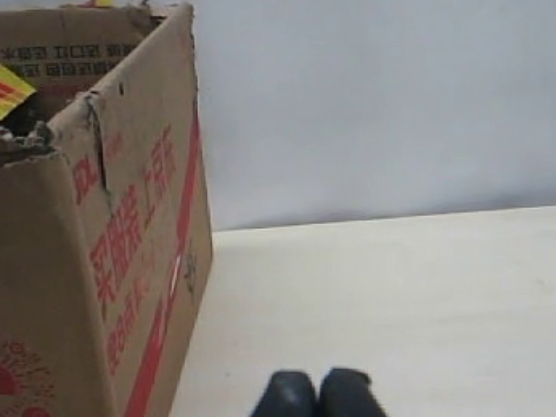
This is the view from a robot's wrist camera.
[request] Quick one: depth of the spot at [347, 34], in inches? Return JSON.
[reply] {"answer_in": 24.4}
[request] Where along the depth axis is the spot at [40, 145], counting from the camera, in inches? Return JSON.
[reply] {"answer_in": 10.7}
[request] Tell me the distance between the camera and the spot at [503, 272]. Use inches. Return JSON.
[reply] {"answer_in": 21.8}
